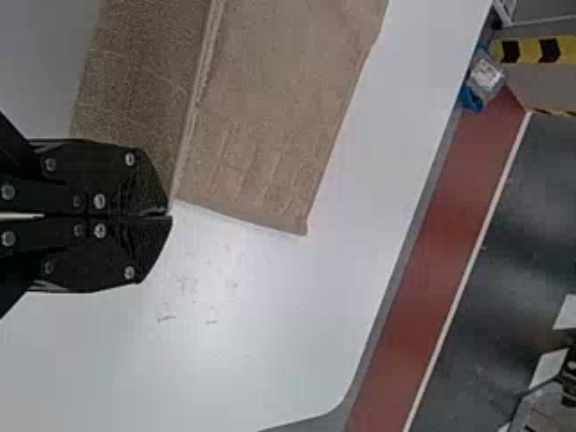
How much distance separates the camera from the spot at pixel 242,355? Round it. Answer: 40 centimeters
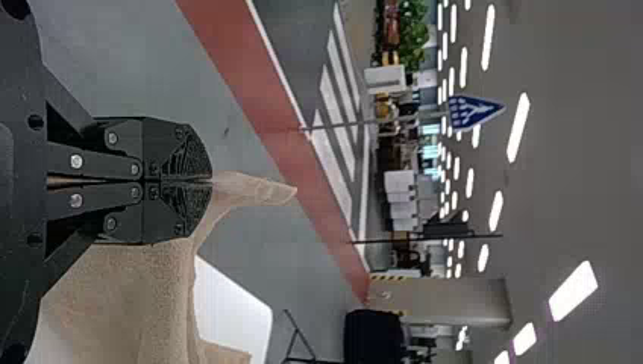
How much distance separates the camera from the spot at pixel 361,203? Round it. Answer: 676 centimeters
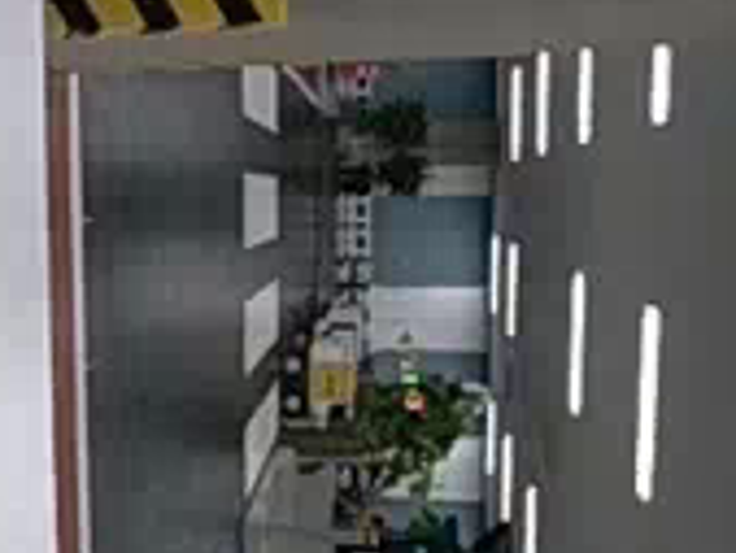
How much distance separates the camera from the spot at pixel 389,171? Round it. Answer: 948 centimeters
